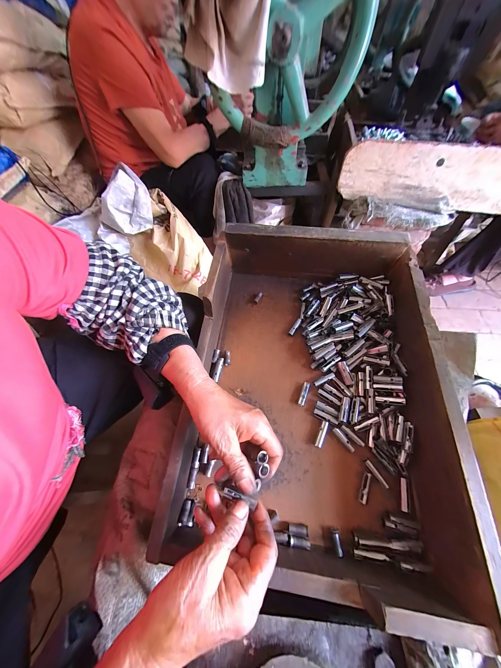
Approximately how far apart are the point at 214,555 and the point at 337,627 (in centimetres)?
16.4

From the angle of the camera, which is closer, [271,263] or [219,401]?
[219,401]

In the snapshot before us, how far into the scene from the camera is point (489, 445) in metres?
0.336

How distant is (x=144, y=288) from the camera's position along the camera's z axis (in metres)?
0.294

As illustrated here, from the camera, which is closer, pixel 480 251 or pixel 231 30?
pixel 231 30

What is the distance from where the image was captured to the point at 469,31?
25.38 inches

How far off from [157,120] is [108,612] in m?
1.029

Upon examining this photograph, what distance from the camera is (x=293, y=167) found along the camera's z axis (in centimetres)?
66.0

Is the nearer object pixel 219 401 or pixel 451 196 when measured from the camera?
pixel 219 401

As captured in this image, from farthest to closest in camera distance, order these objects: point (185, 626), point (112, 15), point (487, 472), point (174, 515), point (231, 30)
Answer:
point (112, 15) > point (231, 30) > point (487, 472) > point (174, 515) > point (185, 626)

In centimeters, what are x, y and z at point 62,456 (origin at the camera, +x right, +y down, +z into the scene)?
(-26.4, 17.2, 29.8)

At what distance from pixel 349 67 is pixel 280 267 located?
46.4 centimetres

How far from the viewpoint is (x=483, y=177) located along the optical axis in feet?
1.903

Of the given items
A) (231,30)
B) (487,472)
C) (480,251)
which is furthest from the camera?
(480,251)

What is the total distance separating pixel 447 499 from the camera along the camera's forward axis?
0.828ft

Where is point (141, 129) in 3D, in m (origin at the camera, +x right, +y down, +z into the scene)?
(-0.339, -0.637, 0.660)

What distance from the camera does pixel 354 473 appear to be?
292 millimetres

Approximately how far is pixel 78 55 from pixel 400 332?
109.5 centimetres

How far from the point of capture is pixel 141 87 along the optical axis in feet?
2.022

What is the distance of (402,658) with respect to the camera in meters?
0.192

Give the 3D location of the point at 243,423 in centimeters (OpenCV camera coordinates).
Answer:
(-0.8, 9.6, 22.7)

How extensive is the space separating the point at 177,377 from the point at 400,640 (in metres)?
0.332

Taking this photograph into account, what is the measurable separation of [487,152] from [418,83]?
0.538 m
